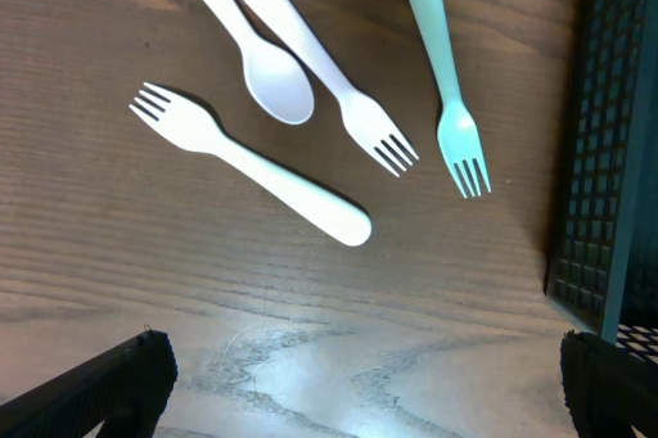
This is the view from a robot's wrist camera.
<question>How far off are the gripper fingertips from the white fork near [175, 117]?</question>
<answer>Around 20.3 cm, I'd say.</answer>
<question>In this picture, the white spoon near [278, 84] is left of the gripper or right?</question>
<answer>The white spoon near [278, 84]? left.</answer>
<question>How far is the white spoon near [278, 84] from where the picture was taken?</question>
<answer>It's roughly 24.8 cm from the lens.</answer>
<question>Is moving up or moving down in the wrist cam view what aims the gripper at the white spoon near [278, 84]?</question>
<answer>I'd say up.</answer>
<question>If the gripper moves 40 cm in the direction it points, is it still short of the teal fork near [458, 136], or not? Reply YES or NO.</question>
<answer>NO</answer>
